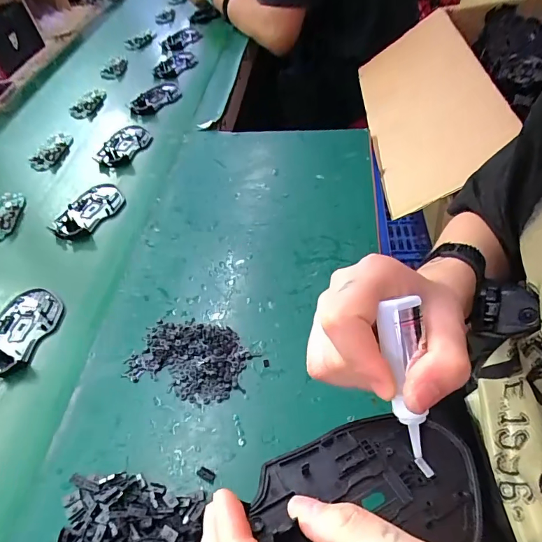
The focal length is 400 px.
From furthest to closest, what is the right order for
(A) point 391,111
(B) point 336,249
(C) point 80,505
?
(A) point 391,111 > (B) point 336,249 > (C) point 80,505

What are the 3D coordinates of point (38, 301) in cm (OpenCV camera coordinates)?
(-26.6, 3.6, 47.2)

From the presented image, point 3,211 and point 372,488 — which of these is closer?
point 372,488

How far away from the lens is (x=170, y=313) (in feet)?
1.427

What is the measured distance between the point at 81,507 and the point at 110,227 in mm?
353

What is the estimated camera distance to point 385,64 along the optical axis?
839 millimetres

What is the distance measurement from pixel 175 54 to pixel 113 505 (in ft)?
2.973

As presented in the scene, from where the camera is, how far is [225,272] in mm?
474

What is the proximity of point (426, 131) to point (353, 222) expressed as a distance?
303mm

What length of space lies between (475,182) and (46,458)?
471 mm

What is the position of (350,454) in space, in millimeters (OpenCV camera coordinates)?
(39, 91, 188)

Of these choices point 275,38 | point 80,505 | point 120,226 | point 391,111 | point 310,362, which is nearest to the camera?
point 310,362

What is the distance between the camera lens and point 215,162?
63.3cm

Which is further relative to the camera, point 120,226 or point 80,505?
point 120,226

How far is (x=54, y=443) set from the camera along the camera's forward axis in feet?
1.139

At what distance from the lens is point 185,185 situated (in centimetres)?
59.0

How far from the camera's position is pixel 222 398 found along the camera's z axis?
361mm

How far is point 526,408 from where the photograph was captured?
318 mm

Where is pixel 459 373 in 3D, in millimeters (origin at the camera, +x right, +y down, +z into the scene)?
(81, 44, 166)

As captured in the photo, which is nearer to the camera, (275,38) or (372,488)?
(372,488)

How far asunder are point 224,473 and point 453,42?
2.580 feet

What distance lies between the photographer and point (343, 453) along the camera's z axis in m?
0.188

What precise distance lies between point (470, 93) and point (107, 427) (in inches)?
27.74
